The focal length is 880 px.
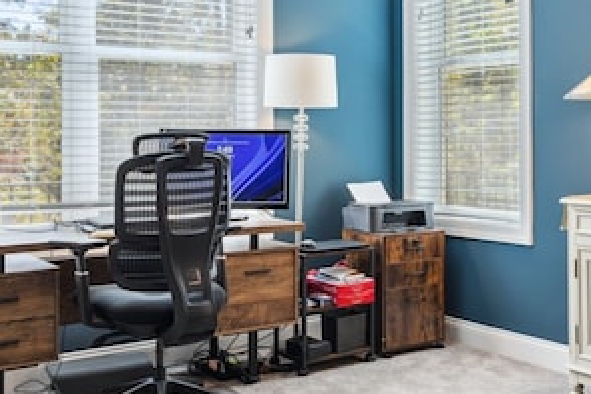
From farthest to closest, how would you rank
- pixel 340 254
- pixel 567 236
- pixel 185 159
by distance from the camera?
pixel 340 254 > pixel 567 236 > pixel 185 159

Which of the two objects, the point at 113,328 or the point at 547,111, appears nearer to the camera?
the point at 113,328

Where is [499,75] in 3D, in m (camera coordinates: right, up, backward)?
(1.09, 0.65, -4.55)

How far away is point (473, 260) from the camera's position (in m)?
4.73

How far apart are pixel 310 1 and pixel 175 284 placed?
2240 millimetres

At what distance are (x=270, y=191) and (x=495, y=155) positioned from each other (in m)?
1.24

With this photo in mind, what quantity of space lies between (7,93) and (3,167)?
339 millimetres

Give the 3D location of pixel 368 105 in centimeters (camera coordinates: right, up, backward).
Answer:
(44, 54, -519)

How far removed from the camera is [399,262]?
4.56 metres

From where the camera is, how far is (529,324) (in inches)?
172

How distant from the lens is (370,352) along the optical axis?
4534mm

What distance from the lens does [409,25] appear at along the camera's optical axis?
5114 millimetres

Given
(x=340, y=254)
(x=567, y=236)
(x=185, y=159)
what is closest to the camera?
(x=185, y=159)

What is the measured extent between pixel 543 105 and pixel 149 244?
207 centimetres

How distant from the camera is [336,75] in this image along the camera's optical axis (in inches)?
198

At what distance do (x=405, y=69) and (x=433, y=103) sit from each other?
0.97 feet

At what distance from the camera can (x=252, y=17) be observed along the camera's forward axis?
4.81 m

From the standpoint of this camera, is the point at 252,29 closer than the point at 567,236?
No

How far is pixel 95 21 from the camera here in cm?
438

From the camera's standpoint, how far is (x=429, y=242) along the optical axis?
183 inches

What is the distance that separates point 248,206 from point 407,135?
4.42 ft

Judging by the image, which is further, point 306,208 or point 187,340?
point 306,208

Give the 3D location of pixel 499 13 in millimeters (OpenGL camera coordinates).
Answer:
(1081, 977, -4513)
